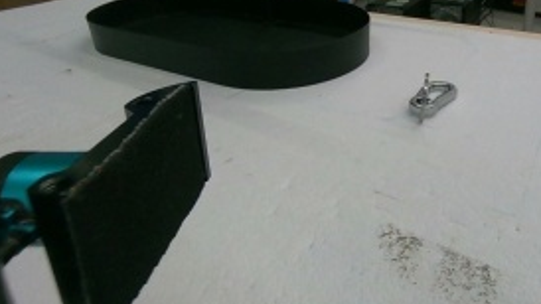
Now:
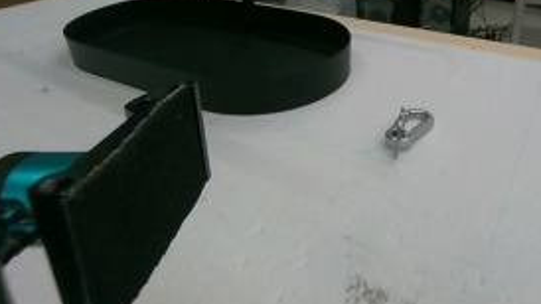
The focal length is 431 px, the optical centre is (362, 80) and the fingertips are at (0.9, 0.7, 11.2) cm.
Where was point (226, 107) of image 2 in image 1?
[246, 83]
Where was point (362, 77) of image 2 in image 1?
[381, 57]
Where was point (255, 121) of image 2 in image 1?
[277, 94]
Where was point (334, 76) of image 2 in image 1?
[354, 55]
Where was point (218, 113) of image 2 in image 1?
[238, 88]
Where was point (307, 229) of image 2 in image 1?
[335, 185]
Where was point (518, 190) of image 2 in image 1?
out of view
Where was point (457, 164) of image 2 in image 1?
[483, 128]
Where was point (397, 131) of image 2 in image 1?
[421, 99]
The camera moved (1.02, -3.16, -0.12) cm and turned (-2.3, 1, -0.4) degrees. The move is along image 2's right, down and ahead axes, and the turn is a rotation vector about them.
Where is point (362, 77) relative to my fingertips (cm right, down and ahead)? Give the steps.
Match in image 1: (381, 57)
Lens distortion: small
Without the rotation = (381, 57) rotated by (2.3, -1, 0.4) degrees = (374, 40)
Disparity in y = 40 - 77 = -37 px
Pixels from centre = 40 - 80 = -40 px
Depth = (focal length · move down - pixels from centre · move ahead) / disparity = (431 · (-3.16) - (-40) · (-0.12)) / (-37) = (-1361.96 - 4.8) / (-37) = -1366.76 / (-37) = 36.9 cm
Right of the camera = (x - centre x) · depth / focal length = (362 - 362) · 36.9 / 431 = 0.0 cm
Down from the camera = (y - centre y) · depth / focal length = (77 - 80) · 36.9 / 431 = -0.3 cm
Offset = (right, down, depth) - fingertips = (0.0, -0.3, 36.9) - (0.9, 0.7, 11.2) = (-0.9, -1.0, 25.7) cm
Between the fingers? no
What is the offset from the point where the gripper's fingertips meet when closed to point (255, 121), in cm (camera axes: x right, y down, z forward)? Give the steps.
Match in image 1: (277, 94)
Lens distortion: small
Without the rotation = (277, 94) rotated by (2.3, -1, 0.4) degrees = (269, 76)
Disparity in y = 76 - 121 = -45 px
Pixels from centre = 76 - 80 = -4 px
Depth = (focal length · move down - pixels from centre · move ahead) / disparity = (431 · (-3.16) - (-4) · (-0.12)) / (-45) = (-1361.96 - 0.48) / (-45) = -1362.44 / (-45) = 30.3 cm
Right of the camera = (x - centre x) · depth / focal length = (255 - 362) · 30.3 / 431 = -7.5 cm
Down from the camera = (y - centre y) · depth / focal length = (121 - 80) · 30.3 / 431 = 2.9 cm
Offset = (right, down, depth) - fingertips = (-7.5, 2.9, 30.3) - (0.9, 0.7, 11.2) = (-8.4, 2.2, 19.1) cm
Between the fingers? no
